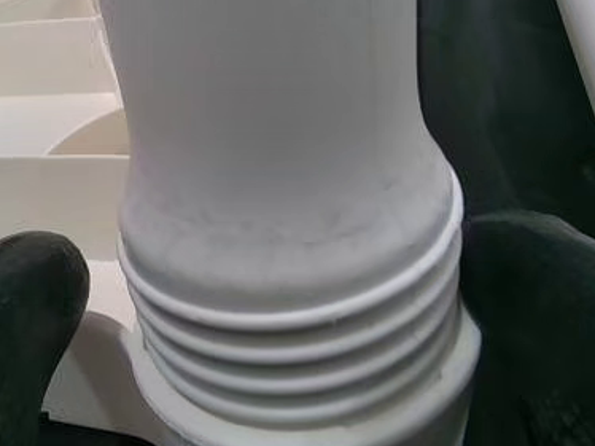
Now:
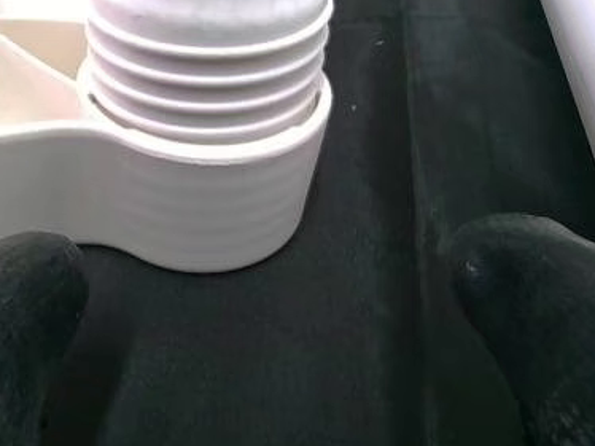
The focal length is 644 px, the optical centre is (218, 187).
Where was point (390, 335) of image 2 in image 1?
hidden
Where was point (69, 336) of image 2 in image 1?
on the gripper
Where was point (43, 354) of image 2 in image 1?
on the gripper
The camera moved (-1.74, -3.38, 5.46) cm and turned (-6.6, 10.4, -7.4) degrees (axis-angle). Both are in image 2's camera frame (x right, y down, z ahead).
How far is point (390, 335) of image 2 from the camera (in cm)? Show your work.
Same point in image 1: hidden, so can't triangulate
Depth ≈ 13.9 cm
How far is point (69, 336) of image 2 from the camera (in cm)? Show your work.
Same point in image 1: it moves with the camera, so can't triangulate
Depth ≈ 9.1 cm
